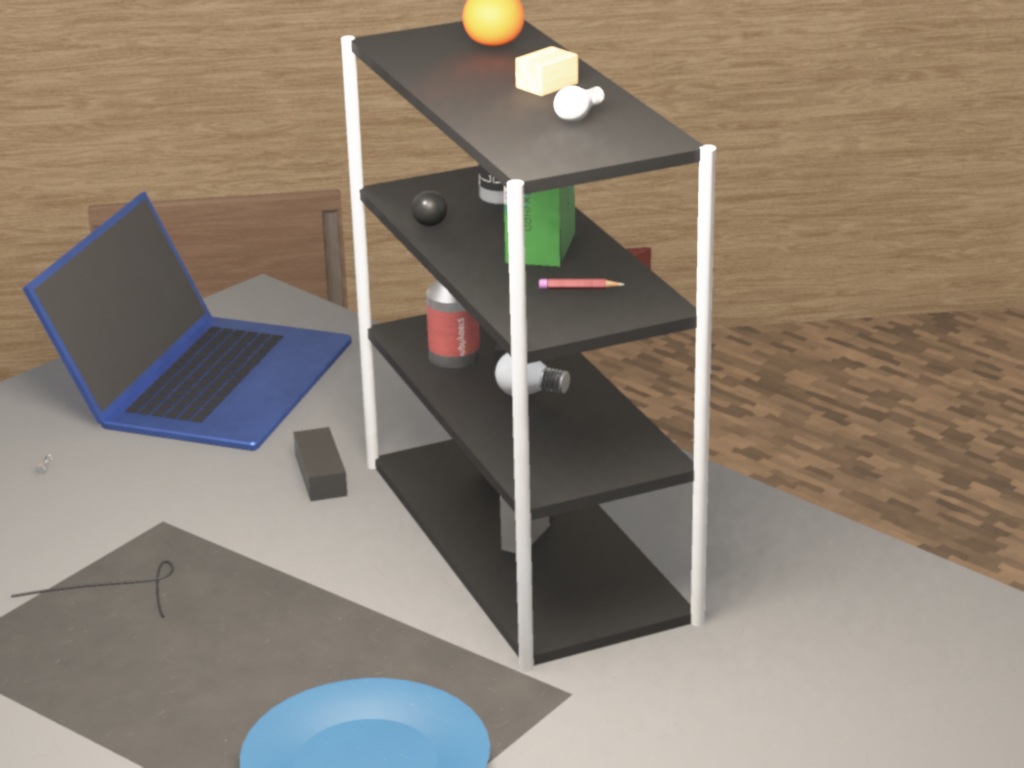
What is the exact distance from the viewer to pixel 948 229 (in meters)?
5.013

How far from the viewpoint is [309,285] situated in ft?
12.111

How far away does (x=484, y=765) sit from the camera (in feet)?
6.994

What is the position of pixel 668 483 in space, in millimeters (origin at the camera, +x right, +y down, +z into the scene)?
(165, 105, 2280)

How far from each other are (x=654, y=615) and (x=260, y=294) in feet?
3.370

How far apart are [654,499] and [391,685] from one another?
499 millimetres

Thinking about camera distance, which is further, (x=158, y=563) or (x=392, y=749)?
(x=158, y=563)

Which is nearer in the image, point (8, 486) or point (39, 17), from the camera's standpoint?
point (8, 486)

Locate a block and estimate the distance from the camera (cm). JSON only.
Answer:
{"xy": [320, 464], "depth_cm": 264.2}

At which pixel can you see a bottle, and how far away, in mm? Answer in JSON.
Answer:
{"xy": [450, 330], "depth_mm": 2488}

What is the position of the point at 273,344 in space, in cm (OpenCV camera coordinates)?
(-33.0, -5.5, 298.6)

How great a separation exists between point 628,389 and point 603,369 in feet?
0.369

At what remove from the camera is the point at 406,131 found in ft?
15.580

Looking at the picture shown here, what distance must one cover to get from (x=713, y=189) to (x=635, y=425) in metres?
0.344

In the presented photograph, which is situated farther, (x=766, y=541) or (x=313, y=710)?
(x=766, y=541)

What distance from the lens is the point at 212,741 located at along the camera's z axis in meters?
2.205

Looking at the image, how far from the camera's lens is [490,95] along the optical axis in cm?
226.9

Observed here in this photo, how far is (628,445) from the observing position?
7.669 feet

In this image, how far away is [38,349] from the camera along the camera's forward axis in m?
4.886
